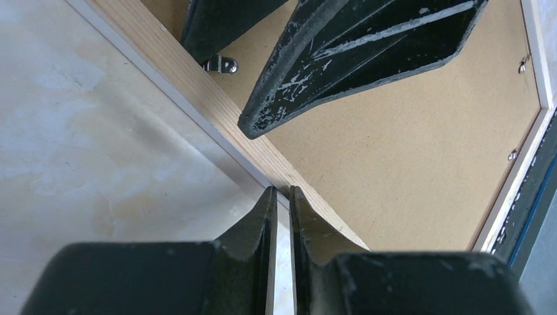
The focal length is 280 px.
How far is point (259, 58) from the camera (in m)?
0.15
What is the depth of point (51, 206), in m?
0.11
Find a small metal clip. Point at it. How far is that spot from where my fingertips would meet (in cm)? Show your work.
Where the fingertips would meet: at (283, 194), depth ≈ 14.9 cm
Small metal clip: at (223, 65), depth ≈ 13.5 cm
Forward = object depth - fingertip depth = 13.5 - 14.9 = -1.4 cm
Right of the fingertips ≈ -2.8 cm
Down from the fingertips ≈ -6.3 cm
Distance = √(forward² + right² + down²) = √((-1.4)² + (-2.8)² + (-6.3)²) = 7.0 cm
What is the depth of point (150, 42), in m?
0.11
